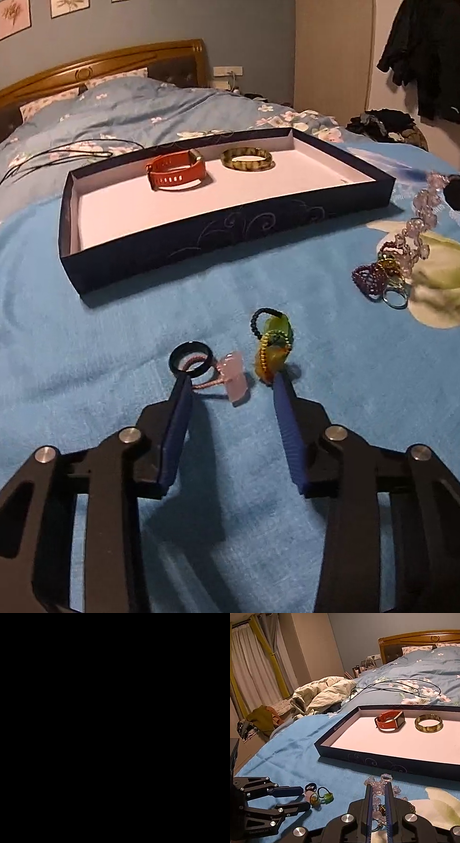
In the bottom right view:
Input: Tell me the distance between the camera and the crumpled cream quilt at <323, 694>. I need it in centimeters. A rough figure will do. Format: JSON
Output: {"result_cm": 100}
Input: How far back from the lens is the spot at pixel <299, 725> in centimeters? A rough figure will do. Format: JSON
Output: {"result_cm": 58}
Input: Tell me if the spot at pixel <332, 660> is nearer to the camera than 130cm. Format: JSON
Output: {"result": false}
